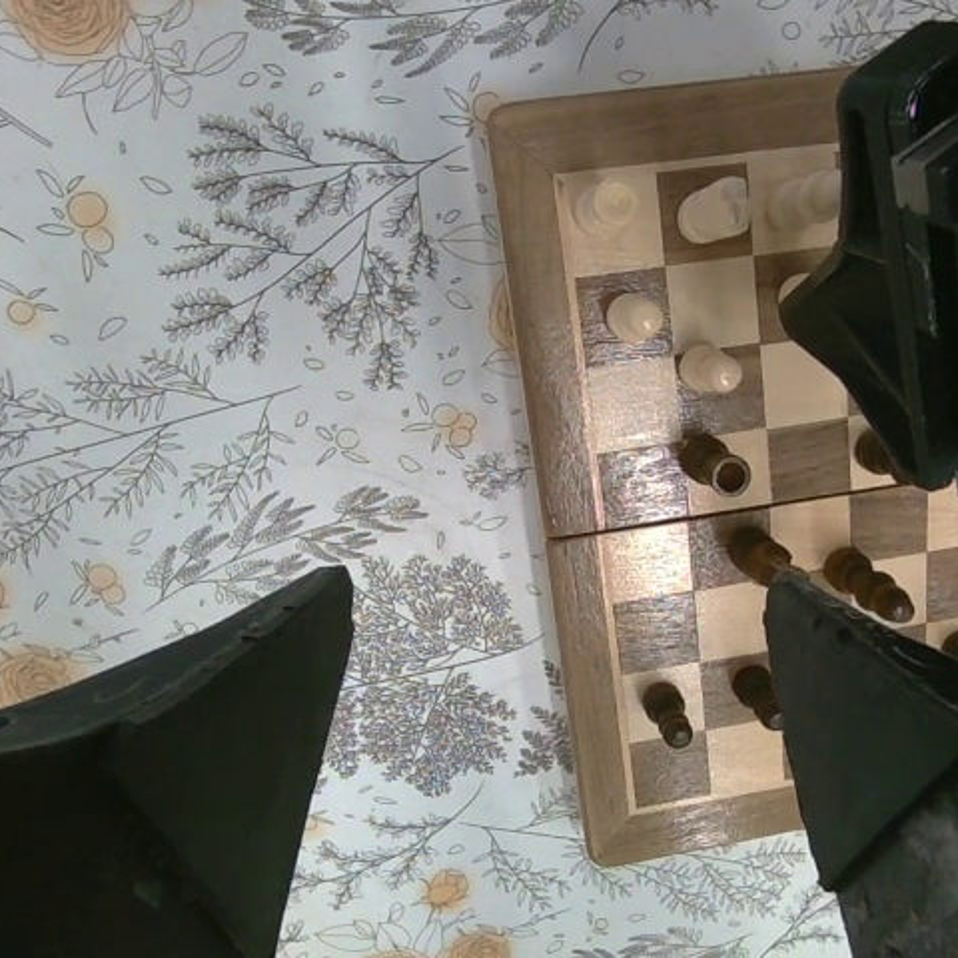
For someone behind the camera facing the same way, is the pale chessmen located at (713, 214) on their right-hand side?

yes

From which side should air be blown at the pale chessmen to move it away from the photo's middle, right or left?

left

